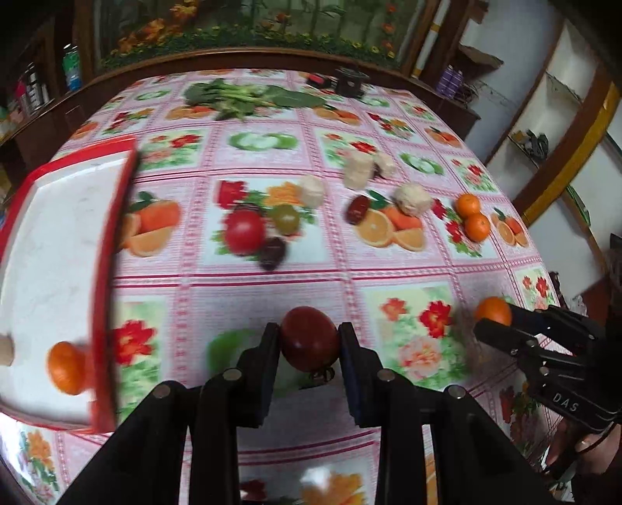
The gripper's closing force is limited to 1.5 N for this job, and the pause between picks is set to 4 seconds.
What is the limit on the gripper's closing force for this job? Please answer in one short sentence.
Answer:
The gripper's closing force is limited to 1.5 N.
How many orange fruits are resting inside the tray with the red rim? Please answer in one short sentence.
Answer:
There is one orange fruit inside the tray.
hey which is further back, point (153, 345) or point (387, 322)
Answer:
Point (387, 322)
Looking at this photo, what's the depth of the red-rimmed white tray at pixel (113, 249), in centimeters?
Answer:
Around 15.2 cm
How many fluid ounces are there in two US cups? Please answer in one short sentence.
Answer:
There are 16 US fluid ounces in two US cups.
Give the depth of point (303, 141) relative to the camera. Measure in centimeters.
Answer:
Around 27.3 cm
I'd like to know which is nearer the camera: the dark red tomato at pixel (310, 338) or the green fruit at pixel (286, 218).
Answer:
The dark red tomato
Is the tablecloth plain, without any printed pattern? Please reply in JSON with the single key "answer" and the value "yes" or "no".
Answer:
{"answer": "no"}
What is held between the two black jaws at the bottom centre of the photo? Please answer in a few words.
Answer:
A dark red, tomato-like object
